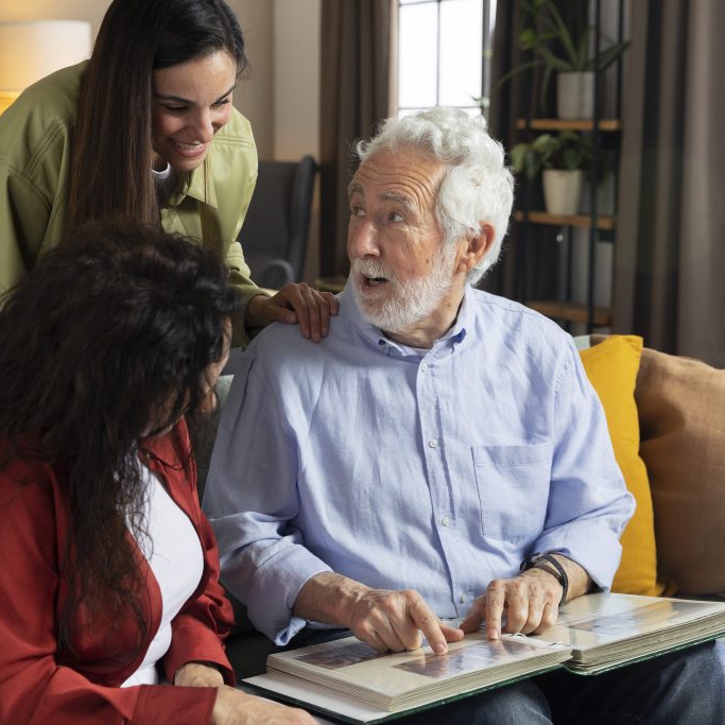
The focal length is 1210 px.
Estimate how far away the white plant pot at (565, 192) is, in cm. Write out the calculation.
Edges: (562, 169), (562, 216)
True size ≈ 18.4 cm
Apparent size = 216 - 169 = 47 px
Distance = focal length * true size / apparent size = 1210 * 18.4 / 47 = 473.7 cm
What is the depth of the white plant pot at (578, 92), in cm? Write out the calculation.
Edges: (575, 71), (575, 120)
True size ≈ 18.5 cm
Apparent size = 120 - 71 = 49 px
Distance = focal length * true size / apparent size = 1210 * 18.5 / 49 = 456.8 cm
